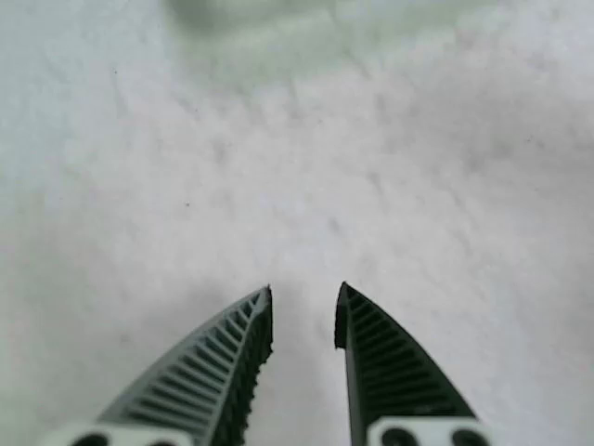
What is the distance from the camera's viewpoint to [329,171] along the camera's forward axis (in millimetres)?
152

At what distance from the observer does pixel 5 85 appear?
0.187m

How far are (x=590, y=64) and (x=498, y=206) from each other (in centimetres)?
5.9

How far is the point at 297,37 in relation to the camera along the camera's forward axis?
0.541 feet

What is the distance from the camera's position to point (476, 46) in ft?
0.498

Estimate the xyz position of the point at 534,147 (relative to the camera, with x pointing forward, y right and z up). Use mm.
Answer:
(142, 80, 25)

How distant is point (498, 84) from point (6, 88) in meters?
0.204

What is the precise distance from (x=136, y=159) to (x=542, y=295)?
153mm

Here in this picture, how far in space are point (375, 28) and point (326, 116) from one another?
0.129ft

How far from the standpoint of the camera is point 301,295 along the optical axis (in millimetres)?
145

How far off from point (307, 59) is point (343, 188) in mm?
53

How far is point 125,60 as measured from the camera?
177 mm

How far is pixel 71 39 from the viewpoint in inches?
7.30

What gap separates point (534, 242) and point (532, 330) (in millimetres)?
28

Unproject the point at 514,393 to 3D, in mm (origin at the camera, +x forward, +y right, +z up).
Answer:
(128, 67, -52)

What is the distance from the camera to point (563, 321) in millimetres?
130

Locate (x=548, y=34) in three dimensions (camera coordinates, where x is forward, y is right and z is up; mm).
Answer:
(148, 89, 66)

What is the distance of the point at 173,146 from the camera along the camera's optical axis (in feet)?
0.542
